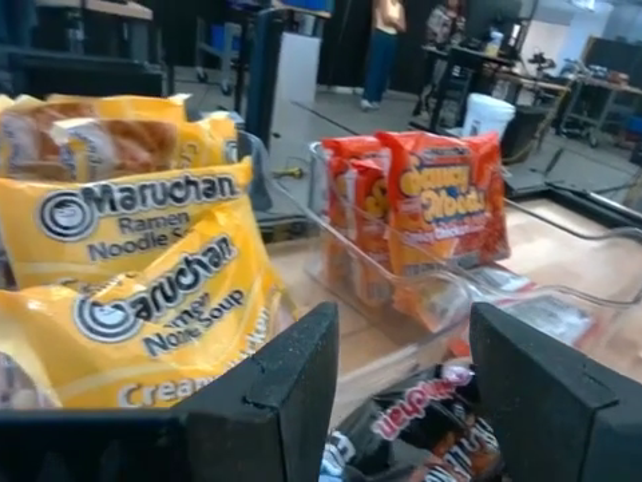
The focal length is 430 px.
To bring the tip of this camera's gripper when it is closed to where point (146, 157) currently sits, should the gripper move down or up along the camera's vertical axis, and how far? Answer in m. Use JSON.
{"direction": "up", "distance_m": 0.068}

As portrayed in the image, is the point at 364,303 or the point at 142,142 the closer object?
the point at 142,142

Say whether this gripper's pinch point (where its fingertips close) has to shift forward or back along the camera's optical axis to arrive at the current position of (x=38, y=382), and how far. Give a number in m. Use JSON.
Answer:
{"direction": "forward", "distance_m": 0.044}

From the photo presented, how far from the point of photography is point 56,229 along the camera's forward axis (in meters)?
0.203

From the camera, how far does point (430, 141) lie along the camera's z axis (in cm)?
32.6

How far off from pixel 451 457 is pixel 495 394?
0.121 feet

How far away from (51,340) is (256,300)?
0.093m

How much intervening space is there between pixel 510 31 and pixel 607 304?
4395 mm

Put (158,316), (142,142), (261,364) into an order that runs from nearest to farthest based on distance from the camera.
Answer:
1. (261,364)
2. (158,316)
3. (142,142)

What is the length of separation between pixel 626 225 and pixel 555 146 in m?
4.563

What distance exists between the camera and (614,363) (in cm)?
33.3

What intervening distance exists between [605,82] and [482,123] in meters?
1.503

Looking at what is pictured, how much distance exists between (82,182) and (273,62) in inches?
82.72

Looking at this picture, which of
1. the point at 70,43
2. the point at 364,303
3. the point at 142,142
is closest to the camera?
the point at 142,142

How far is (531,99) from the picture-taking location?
4008mm

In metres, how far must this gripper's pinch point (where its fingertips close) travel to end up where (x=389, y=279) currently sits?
0.214

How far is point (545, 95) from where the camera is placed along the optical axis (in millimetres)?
4006

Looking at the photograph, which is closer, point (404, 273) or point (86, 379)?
point (86, 379)

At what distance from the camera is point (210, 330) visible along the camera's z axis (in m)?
0.204

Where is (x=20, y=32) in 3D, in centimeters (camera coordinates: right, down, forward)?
(-175.8, -122.6, 274.0)

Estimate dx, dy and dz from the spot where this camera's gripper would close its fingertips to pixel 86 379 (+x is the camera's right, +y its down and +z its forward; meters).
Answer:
(-0.101, 0.027, 0.048)

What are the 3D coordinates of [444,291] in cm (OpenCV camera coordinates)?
(9.1, 3.7, 30.9)

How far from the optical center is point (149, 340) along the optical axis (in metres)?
0.173

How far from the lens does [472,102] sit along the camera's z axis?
3.763 m

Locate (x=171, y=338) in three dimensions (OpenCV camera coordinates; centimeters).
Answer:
(-6.0, 4.0, 18.3)

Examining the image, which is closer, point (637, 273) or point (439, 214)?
point (439, 214)

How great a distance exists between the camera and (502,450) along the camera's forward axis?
83mm
